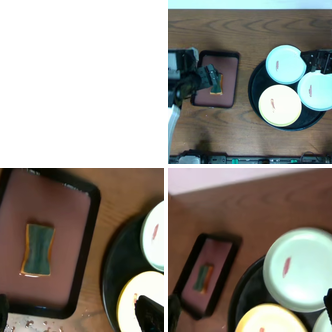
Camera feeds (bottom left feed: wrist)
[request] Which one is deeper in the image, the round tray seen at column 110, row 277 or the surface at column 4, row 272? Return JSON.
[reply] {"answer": "round tray seen at column 110, row 277"}
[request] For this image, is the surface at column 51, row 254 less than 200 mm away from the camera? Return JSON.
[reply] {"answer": false}
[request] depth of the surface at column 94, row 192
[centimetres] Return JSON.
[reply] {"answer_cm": 33.3}
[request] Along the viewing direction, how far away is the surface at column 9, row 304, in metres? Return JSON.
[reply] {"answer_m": 0.266}
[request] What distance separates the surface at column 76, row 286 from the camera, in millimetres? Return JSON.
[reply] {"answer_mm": 317}
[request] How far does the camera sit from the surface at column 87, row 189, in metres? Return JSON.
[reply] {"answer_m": 0.330}
